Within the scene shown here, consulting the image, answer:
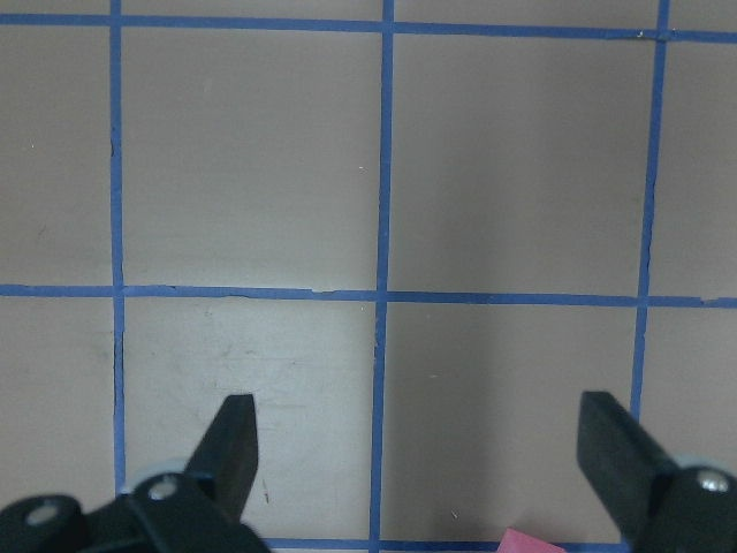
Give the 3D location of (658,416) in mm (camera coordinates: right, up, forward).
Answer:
(261, -132, 501)

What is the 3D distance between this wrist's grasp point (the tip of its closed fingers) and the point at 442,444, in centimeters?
36.6

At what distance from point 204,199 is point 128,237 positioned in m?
0.077

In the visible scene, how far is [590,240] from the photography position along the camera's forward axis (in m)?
0.488

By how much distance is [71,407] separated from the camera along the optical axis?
0.495 m

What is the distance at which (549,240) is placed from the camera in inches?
19.20

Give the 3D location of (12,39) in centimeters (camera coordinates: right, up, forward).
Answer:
(-32.0, 20.6, 46.8)

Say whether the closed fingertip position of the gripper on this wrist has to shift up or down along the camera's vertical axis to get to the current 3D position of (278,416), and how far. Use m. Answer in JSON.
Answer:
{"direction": "down", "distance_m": 0.092}

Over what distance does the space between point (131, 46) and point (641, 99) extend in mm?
453

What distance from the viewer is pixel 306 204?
483mm

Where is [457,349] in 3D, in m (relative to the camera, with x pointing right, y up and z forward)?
(0.073, -0.069, 0.495)

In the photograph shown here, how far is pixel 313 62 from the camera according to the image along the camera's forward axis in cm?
47.3

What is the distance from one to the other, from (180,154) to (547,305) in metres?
0.357

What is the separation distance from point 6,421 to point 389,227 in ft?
1.299

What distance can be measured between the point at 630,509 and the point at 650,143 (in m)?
0.447

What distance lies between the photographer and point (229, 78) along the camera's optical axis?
1.553ft

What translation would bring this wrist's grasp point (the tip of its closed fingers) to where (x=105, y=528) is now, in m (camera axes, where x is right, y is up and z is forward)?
(-0.061, -0.007, -0.062)

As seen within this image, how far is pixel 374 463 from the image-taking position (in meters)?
0.502

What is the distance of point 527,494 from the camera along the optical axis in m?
0.506

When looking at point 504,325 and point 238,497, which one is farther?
point 504,325

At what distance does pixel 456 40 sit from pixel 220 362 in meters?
0.357

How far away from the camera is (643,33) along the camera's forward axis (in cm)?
47.4

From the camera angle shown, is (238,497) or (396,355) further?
(396,355)

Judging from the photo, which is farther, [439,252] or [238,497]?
[439,252]

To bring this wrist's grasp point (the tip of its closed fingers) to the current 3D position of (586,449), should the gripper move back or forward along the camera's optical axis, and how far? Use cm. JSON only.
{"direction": "back", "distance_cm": 2.0}
